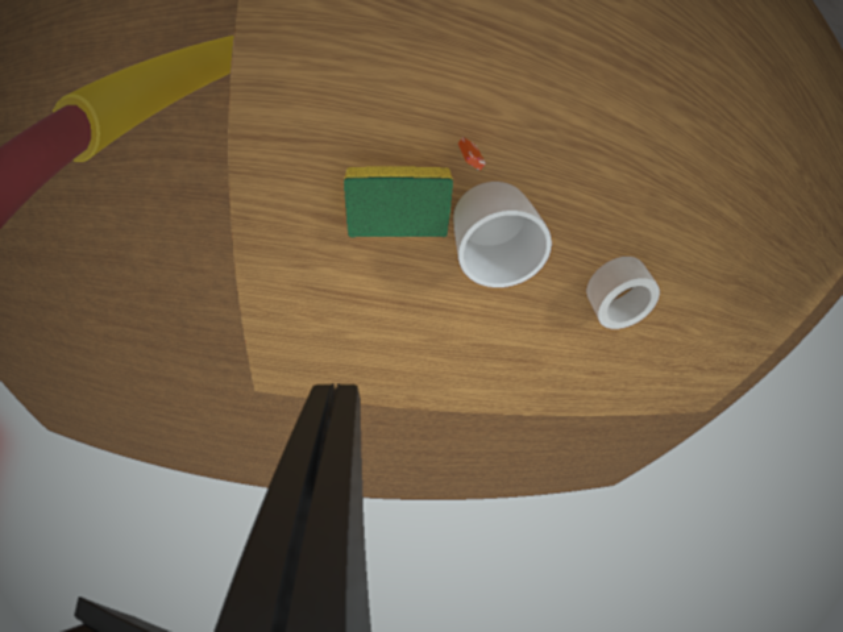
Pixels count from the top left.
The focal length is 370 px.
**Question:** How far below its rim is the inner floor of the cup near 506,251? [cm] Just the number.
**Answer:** 6.8

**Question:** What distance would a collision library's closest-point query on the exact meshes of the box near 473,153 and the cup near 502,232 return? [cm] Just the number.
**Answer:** 3.9

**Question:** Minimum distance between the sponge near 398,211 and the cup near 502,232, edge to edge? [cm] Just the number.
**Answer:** 0.8

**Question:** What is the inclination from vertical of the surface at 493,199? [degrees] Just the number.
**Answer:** 3

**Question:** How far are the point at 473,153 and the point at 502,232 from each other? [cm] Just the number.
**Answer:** 13.7

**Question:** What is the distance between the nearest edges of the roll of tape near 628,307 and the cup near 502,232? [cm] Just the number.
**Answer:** 14.3

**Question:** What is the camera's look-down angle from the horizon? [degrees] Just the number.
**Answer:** 43

